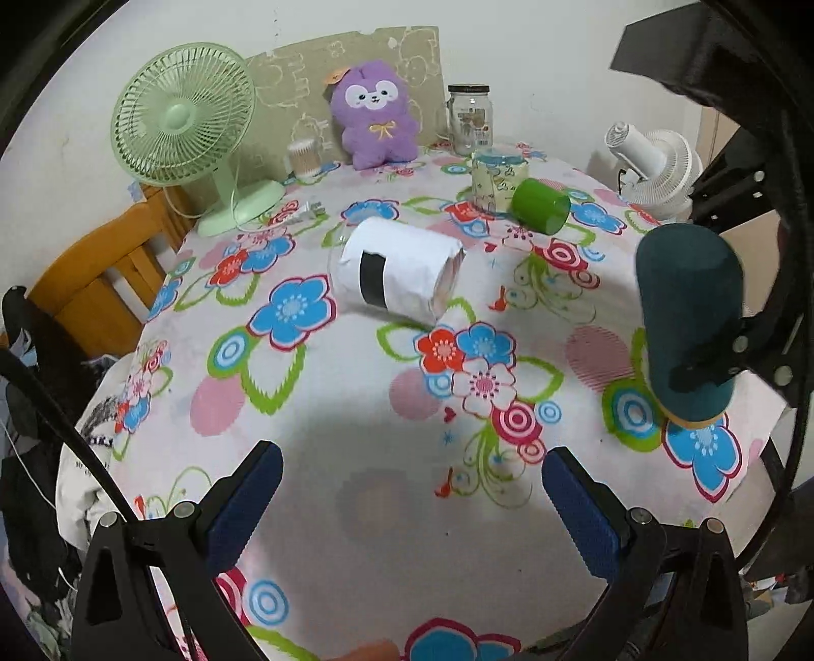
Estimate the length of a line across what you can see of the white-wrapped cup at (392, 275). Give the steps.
Physical size ≈ 6.1 cm
Endpoints: (384, 309), (406, 225)
Size in the image = √((406 − 384)² + (309 − 225)²) = 87 px
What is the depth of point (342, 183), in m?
0.453
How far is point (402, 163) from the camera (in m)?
0.487
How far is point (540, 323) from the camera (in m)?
0.222
